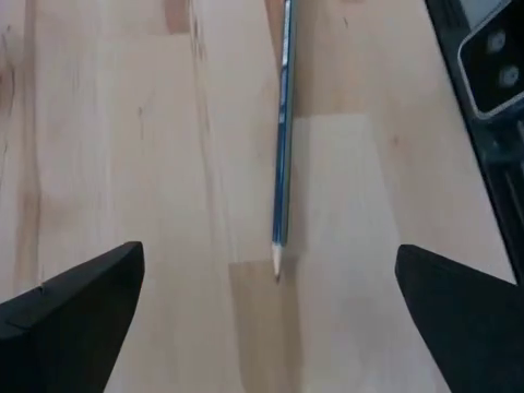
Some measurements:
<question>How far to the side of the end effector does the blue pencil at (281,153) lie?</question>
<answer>0.007 metres right</answer>
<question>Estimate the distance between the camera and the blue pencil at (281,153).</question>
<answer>0.177 metres</answer>
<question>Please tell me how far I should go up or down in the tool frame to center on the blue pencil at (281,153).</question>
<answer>0.017 metres up</answer>
